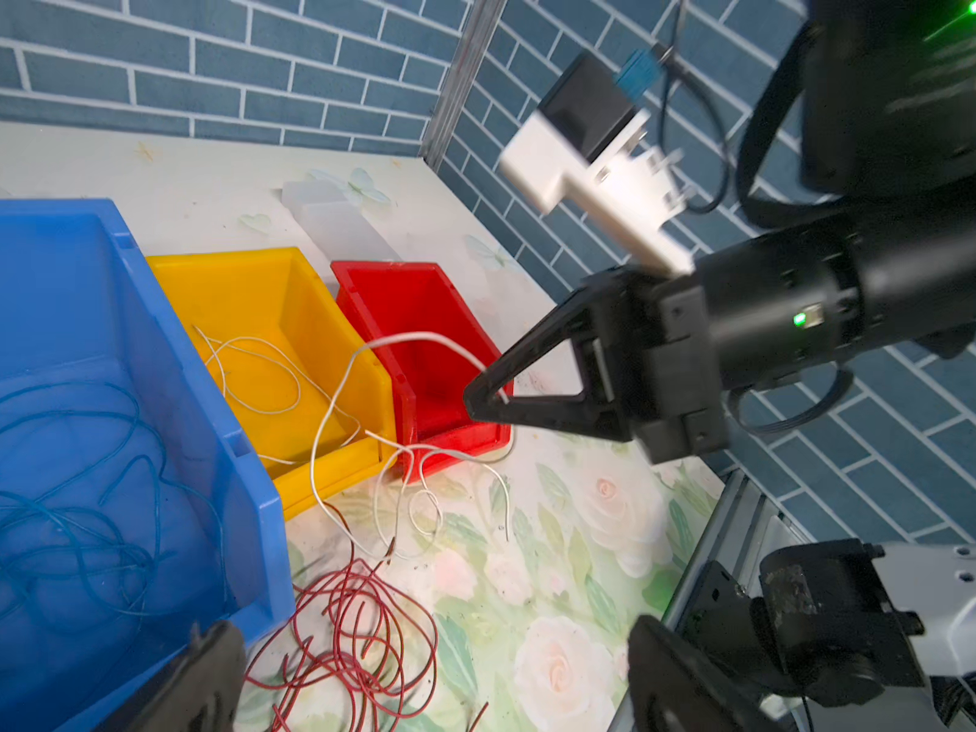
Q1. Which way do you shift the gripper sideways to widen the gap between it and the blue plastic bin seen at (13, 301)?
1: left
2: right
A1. 2

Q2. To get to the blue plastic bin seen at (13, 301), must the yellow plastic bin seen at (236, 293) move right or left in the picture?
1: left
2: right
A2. 1

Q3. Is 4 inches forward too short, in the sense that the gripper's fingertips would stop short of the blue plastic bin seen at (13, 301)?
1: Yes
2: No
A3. 1

